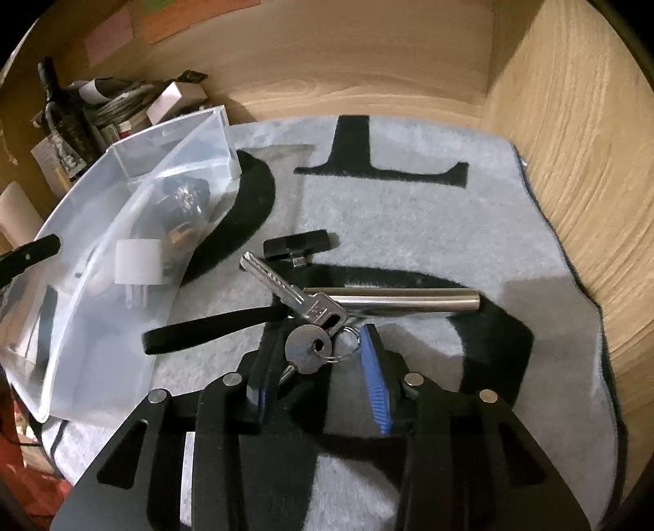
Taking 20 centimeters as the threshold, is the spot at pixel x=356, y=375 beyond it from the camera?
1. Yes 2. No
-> 2. No
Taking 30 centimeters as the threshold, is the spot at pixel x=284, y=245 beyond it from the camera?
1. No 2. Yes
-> 1. No
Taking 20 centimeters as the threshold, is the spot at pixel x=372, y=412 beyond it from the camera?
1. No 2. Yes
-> 1. No
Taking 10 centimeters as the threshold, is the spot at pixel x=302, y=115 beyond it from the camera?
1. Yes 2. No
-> 1. Yes
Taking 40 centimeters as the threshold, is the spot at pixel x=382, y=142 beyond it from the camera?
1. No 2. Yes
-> 1. No
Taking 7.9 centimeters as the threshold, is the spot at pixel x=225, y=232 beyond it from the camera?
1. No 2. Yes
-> 2. Yes
